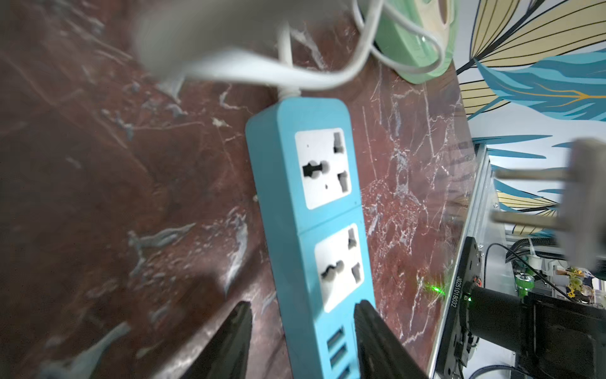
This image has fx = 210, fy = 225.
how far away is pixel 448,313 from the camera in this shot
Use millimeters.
Approx. 293 millimeters.

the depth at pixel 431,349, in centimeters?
Approx. 26 centimeters.

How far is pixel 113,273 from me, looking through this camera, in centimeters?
Approx. 8 centimeters.

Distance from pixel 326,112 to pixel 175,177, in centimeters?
Approx. 7 centimeters.

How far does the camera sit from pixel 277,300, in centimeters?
Approx. 12 centimeters.

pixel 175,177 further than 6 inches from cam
Nope.

